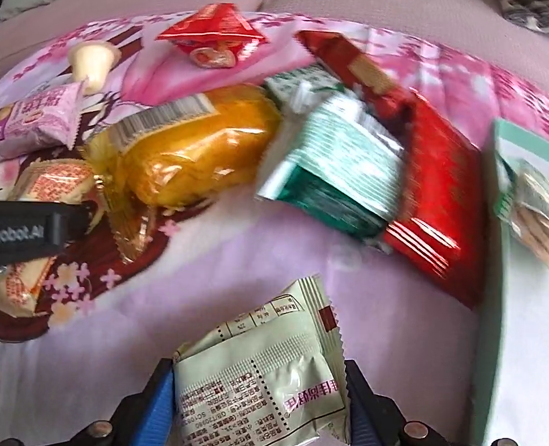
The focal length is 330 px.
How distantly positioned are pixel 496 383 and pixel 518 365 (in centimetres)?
4.6

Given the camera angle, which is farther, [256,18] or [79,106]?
[256,18]

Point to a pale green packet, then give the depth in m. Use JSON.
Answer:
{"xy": [248, 384], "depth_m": 0.094}

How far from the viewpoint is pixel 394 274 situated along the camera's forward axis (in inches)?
5.51

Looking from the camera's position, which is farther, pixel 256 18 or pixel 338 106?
pixel 256 18

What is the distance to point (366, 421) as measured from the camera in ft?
0.250

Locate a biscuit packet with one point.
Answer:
(538,212)

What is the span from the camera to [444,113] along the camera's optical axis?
205mm

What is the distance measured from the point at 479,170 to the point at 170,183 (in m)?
0.167

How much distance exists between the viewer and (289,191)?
0.131 metres

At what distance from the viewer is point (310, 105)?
14.4cm

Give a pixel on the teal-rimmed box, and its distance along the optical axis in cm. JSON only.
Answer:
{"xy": [496, 277], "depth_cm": 11.4}

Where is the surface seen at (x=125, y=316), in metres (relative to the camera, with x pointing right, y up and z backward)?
(-0.067, -0.040, -0.134)

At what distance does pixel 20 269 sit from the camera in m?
0.109

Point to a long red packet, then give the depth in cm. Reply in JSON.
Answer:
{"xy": [436, 191], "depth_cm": 13.6}

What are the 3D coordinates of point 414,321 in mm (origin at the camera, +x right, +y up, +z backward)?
(61, -40, -127)

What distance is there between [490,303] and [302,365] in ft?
0.281

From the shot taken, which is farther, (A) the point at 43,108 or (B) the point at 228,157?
(A) the point at 43,108

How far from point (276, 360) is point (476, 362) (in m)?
0.089

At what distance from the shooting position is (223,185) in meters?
0.163

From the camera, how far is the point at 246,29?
0.694 feet
